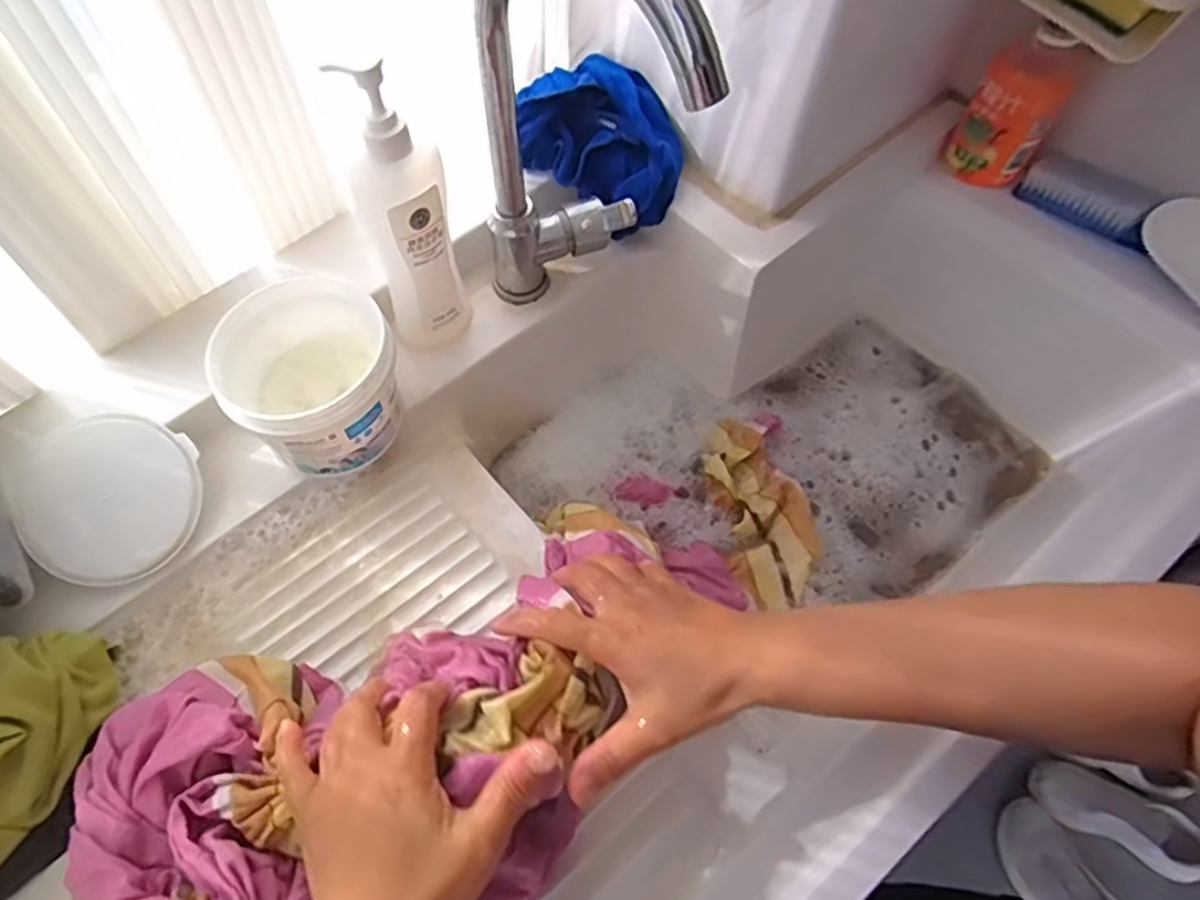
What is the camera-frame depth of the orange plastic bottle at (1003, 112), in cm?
60.1
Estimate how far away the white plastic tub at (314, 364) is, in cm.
55.0
